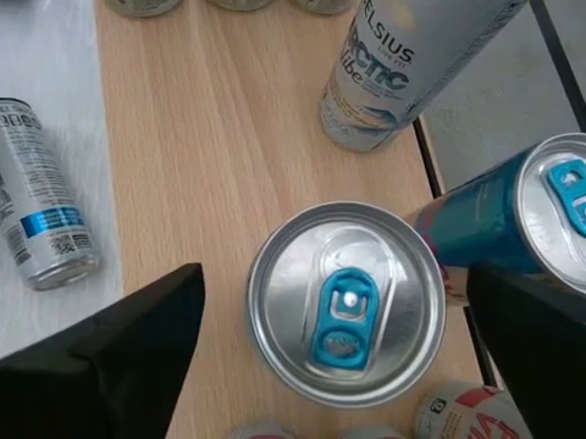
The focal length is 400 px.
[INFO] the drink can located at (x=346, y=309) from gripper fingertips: 7 millimeters
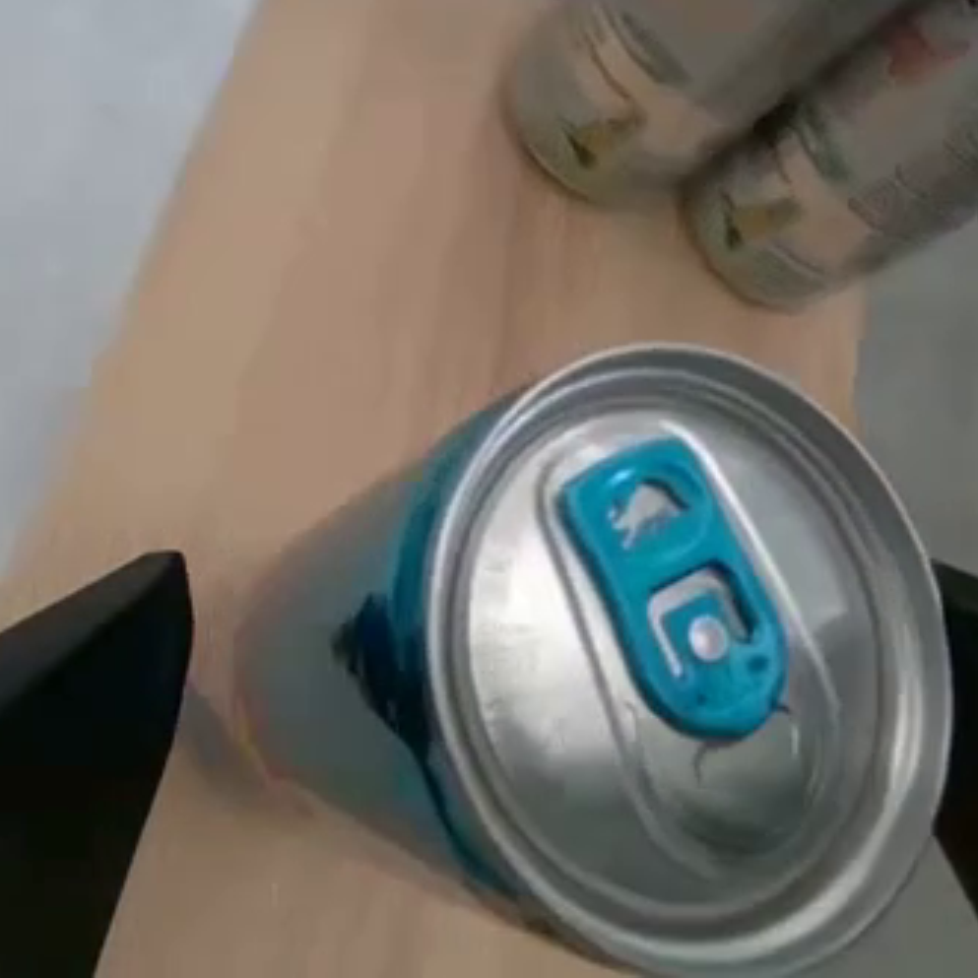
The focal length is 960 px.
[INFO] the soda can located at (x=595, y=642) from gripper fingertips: 31 millimeters
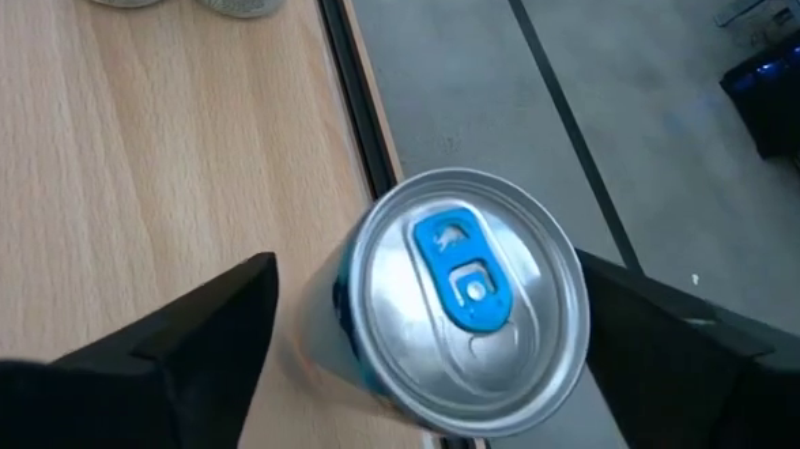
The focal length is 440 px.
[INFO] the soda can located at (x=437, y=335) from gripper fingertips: 33 millimeters
